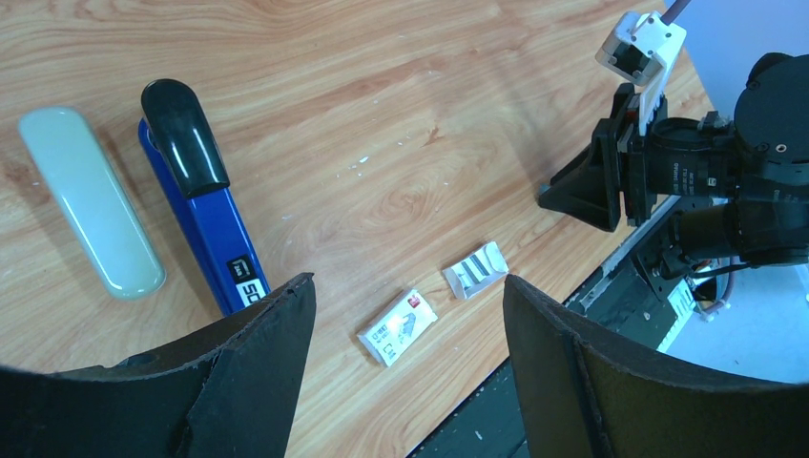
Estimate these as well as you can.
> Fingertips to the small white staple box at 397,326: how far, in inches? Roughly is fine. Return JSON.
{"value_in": 6}
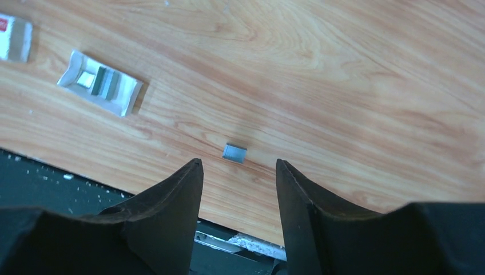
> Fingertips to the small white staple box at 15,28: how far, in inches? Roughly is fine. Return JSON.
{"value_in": 7}
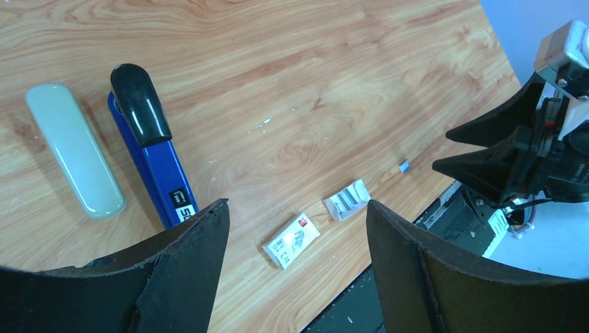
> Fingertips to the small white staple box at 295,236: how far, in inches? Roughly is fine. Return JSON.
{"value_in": 7}
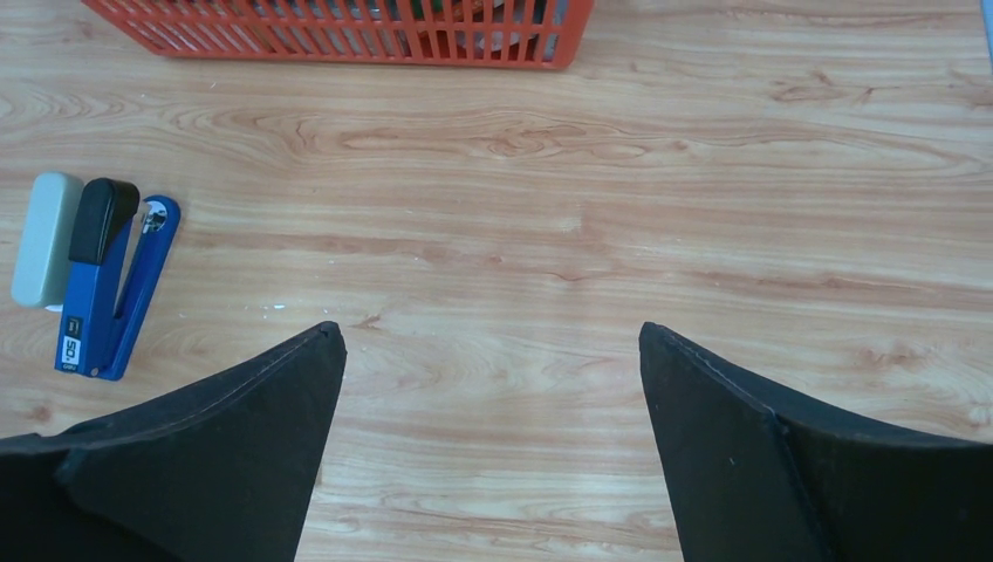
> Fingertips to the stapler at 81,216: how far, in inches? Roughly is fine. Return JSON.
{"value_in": 14}
